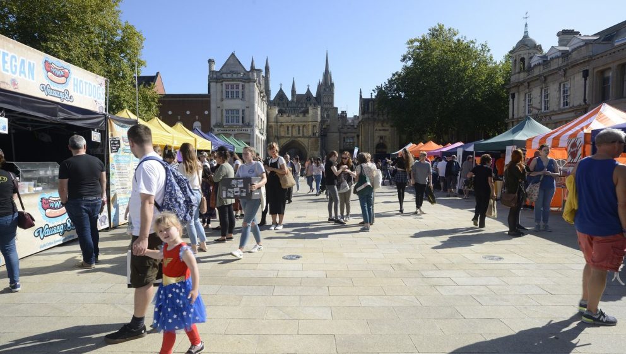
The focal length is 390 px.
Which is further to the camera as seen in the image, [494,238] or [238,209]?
[238,209]

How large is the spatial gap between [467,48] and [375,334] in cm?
3990

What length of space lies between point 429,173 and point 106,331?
9546 millimetres

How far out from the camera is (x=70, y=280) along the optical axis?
501 cm

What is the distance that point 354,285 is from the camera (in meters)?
4.82

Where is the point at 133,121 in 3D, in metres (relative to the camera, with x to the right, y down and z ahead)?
(-4.13, -1.28, 9.08)

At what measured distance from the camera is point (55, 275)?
5.23 m

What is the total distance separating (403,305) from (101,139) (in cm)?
750

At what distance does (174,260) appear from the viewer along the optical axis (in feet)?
9.53

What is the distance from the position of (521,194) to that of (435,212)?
361cm

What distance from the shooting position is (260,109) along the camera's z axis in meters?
53.9

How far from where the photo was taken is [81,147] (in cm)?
536

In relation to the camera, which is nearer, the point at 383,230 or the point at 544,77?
the point at 383,230

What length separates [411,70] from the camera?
39312 mm

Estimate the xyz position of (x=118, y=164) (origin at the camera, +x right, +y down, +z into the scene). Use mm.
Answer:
(-4362, -283, 8836)

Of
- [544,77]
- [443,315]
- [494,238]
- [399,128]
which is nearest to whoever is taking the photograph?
[443,315]

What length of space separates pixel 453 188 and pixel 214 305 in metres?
16.0

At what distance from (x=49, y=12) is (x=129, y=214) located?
2278 centimetres

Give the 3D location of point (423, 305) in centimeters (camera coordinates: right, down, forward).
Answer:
(116, 135, 416)

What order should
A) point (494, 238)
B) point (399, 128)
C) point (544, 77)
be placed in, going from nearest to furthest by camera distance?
1. point (494, 238)
2. point (544, 77)
3. point (399, 128)

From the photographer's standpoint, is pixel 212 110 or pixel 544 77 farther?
pixel 212 110

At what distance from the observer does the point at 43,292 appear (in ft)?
14.9

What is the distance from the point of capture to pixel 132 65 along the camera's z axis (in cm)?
2575
